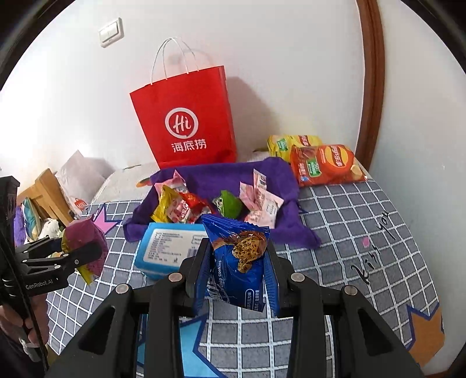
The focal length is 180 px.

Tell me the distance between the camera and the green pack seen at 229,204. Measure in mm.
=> 327 millimeters
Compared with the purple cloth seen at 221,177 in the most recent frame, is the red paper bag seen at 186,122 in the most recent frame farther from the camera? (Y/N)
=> N
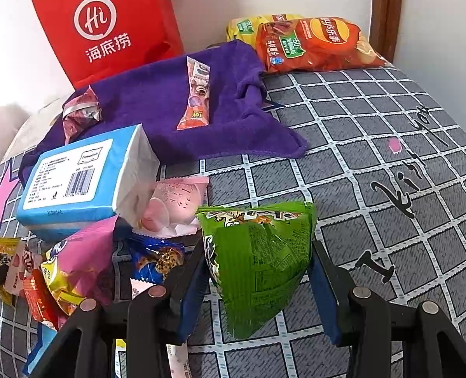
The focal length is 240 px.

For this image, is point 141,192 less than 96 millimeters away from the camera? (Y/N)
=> N
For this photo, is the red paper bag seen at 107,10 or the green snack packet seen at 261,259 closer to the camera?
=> The green snack packet
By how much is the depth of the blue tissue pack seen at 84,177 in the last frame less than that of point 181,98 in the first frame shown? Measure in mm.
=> 174 millimeters
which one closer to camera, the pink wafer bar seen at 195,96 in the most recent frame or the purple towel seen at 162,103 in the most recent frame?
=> The pink wafer bar
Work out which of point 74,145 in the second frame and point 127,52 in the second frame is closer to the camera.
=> Point 74,145 in the second frame
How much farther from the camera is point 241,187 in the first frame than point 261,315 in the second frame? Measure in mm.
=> 255 millimeters
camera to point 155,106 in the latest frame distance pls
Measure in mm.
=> 315 millimeters
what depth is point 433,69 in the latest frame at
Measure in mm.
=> 314 millimeters
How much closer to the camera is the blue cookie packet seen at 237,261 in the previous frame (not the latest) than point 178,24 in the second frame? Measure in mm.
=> 308 millimeters
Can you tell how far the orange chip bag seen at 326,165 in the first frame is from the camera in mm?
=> 381 millimeters
